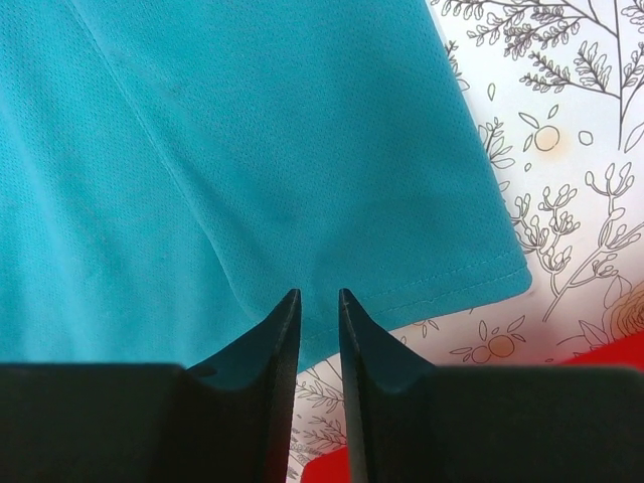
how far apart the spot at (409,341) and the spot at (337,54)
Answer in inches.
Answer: 5.0 inches.
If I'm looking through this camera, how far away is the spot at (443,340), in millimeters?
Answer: 183 millimeters.
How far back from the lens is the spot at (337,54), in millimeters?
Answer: 140 millimeters.
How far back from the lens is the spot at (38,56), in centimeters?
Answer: 14.6 centimeters.
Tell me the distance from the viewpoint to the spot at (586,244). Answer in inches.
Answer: 6.3 inches.
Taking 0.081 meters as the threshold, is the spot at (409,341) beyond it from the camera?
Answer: Yes.
